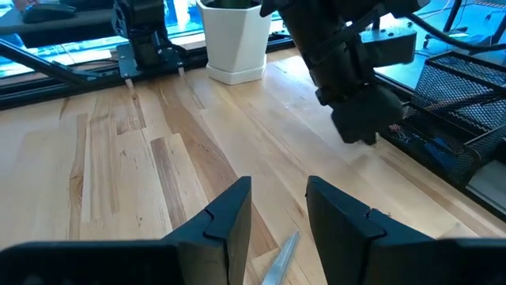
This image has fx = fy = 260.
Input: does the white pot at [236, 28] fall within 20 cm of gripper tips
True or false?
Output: false
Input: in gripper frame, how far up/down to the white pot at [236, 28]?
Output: 8.5 cm up
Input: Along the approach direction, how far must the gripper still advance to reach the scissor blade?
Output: 7.6 cm
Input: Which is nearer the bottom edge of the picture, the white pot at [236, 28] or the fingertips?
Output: the fingertips
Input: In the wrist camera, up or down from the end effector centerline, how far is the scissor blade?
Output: 12.8 cm down
